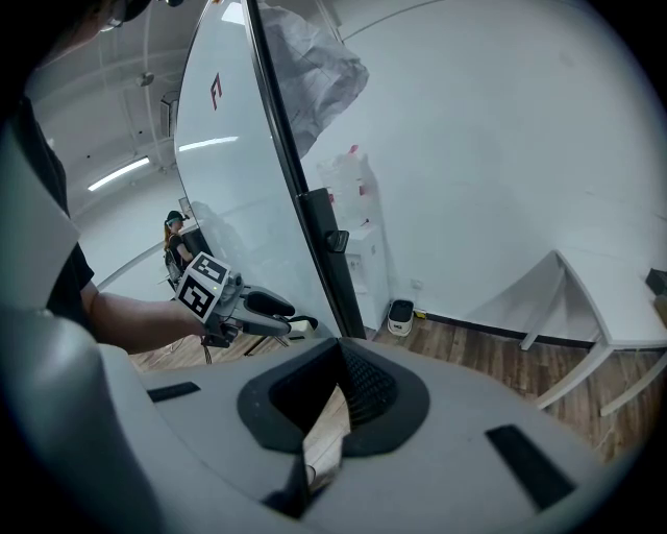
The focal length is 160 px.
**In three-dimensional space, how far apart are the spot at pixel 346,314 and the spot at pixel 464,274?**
103.6 centimetres.

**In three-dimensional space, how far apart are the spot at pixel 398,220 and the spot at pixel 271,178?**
94.1 centimetres.

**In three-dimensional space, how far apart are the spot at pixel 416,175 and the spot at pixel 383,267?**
66.2 centimetres.

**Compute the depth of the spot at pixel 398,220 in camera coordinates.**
96.6 centimetres.

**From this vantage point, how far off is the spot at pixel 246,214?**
27.7 centimetres.

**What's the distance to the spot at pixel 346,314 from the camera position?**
21.8 centimetres.

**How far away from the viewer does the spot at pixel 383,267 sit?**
115.4 centimetres.

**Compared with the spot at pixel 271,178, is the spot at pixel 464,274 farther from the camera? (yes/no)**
Yes.

